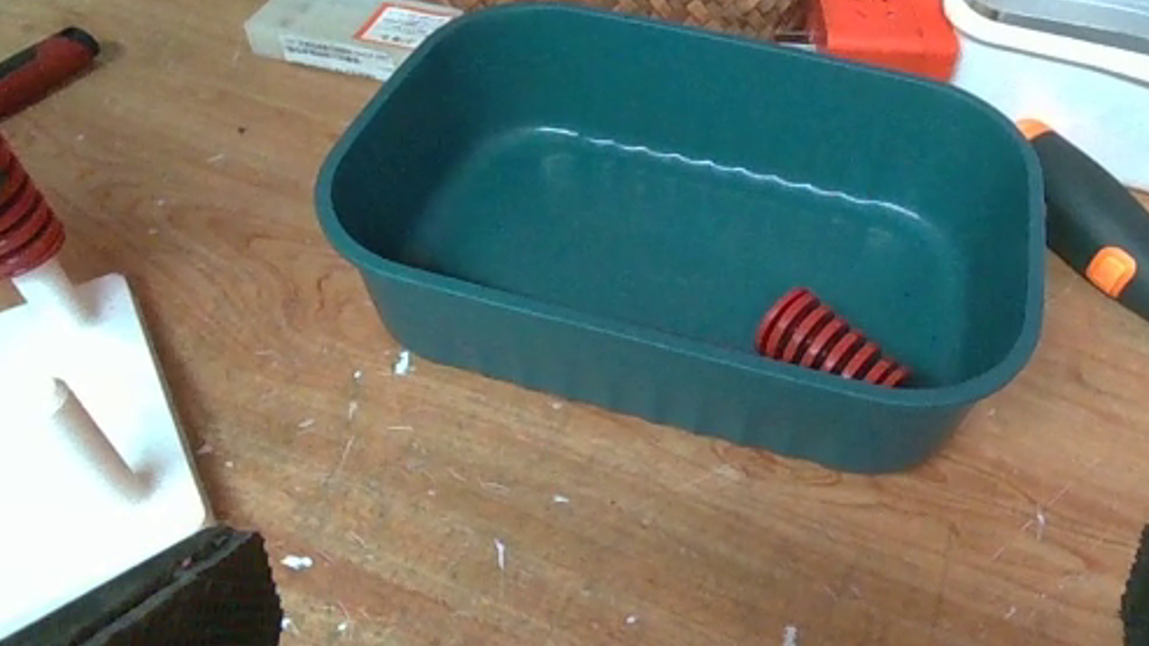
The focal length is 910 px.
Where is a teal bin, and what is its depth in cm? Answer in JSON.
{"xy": [576, 199], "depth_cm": 39.4}
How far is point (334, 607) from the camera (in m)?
0.272
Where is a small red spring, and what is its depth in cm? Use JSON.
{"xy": [805, 334], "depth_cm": 31.7}
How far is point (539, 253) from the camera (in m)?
0.372
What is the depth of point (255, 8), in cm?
48.3
